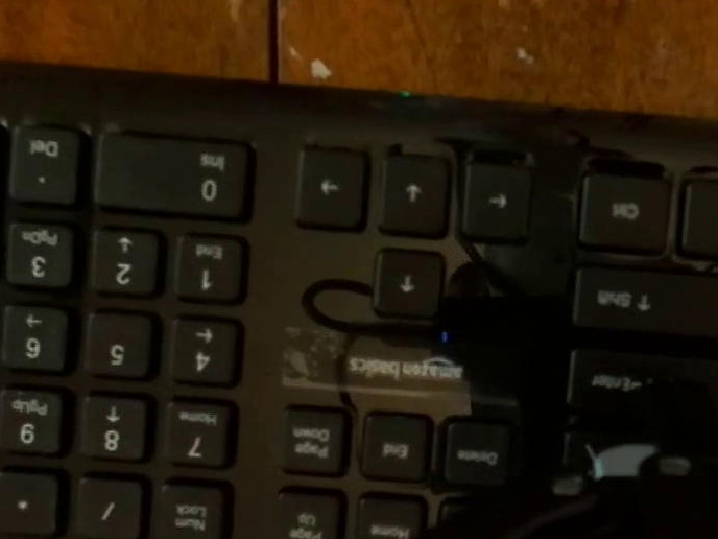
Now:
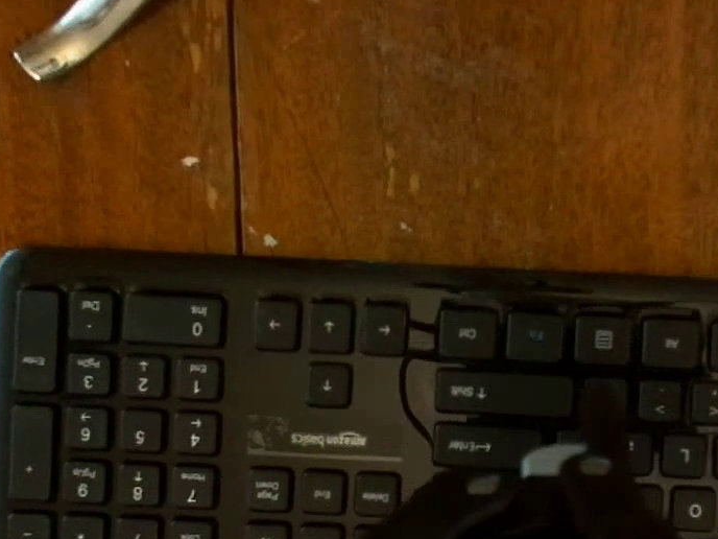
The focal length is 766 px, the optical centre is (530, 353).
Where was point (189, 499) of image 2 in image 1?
[191, 452]
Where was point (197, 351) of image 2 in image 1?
[209, 225]
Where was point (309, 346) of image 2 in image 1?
[380, 223]
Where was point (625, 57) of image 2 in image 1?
out of view
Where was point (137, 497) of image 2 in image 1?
[111, 447]
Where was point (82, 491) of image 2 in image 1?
[27, 435]
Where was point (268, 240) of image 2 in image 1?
[318, 69]
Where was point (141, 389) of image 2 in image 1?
[120, 280]
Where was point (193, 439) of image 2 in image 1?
[199, 360]
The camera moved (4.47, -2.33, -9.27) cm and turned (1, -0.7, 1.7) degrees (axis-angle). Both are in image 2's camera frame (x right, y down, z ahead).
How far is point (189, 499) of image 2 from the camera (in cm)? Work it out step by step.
In image 1: (191, 452)
Lens distortion: small
Corrected for the turn = (191, 452) rotated by (-1, 0.7, -1.7) degrees = (205, 475)
Parallax in y = 475 − 499 = -24 px
Pixels from centre = 475 − 353 = 122 px
Depth = (focal length × move down − pixels from centre × move ahead) ÷ parallax = (766 × (-2.33) − 122 × (-9.27)) ÷ (-24) = (-1784.78 − (-1130.94)) ÷ (-24) = -653.84 ÷ (-24) = 27.2 cm
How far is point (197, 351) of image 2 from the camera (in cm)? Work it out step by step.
In image 1: (209, 225)
Lens distortion: small
Corrected for the turn = (209, 225) rotated by (-1, 0.7, -1.7) degrees = (217, 249)
Parallax in y = 249 − 351 = -102 px
Pixels from centre = 249 − 353 = -104 px
Depth = (focal length × move down − pixels from centre × move ahead) ÷ parallax = (766 × (-2.33) − (-104) × (-9.27)) ÷ (-102) = (-1784.78 − 964.08) ÷ (-102) = -2748.86 ÷ (-102) = 26.9 cm
